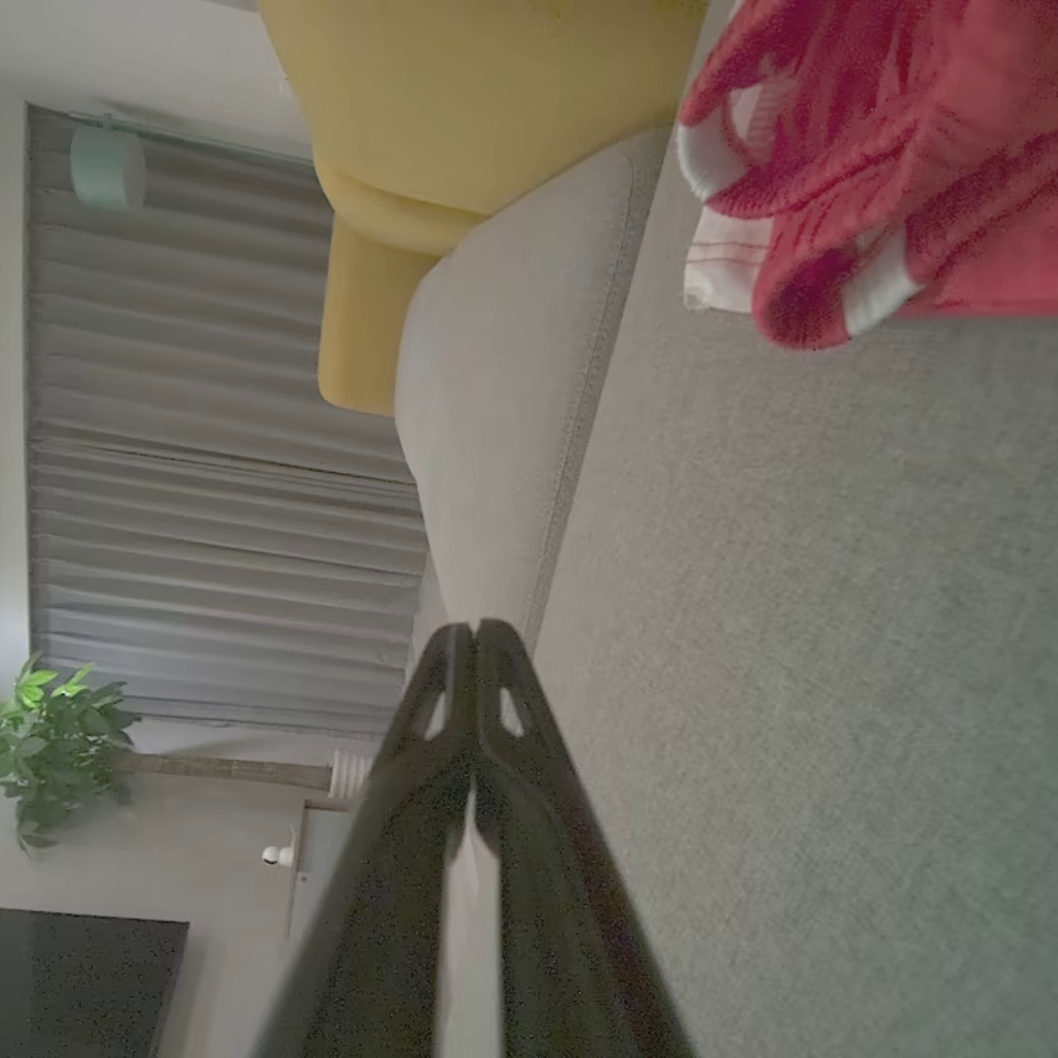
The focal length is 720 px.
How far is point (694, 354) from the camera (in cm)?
27.1
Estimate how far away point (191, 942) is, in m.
2.776
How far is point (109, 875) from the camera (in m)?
2.992
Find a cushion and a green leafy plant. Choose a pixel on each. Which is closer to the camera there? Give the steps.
Cushion: at (528, 354), depth ~ 62.8 cm
Green leafy plant: at (50, 736), depth ~ 318.4 cm
Depths: 62.8 < 318.4
Closer to the camera: cushion
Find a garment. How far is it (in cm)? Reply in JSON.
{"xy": [966, 156], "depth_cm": 9.9}
